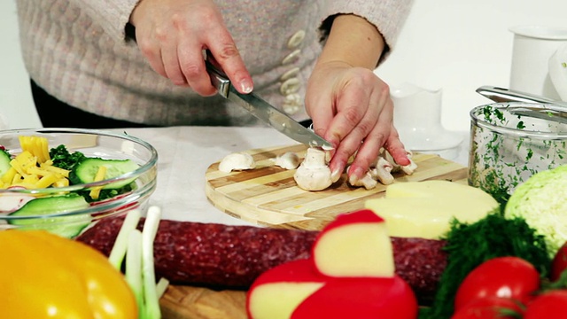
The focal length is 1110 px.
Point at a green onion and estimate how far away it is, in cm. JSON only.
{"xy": [135, 268], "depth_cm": 90.5}
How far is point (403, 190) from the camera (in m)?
1.090
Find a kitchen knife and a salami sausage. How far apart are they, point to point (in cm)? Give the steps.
Kitchen knife: pixel (265, 111), depth: about 130.5 cm
Salami sausage: pixel (254, 252), depth: about 93.7 cm
Gap across the image: about 13.6 cm
Depth gap = 130.5 - 93.7 = 36.8 cm
Straight-line distance = sqrt(gap across the image^2 + depth gap^2) = sqrt(13.6^2 + 36.8^2) = 39.2 cm
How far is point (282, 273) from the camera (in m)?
0.878
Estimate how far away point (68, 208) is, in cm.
100.2
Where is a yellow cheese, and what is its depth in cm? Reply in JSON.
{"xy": [429, 207], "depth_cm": 102.2}
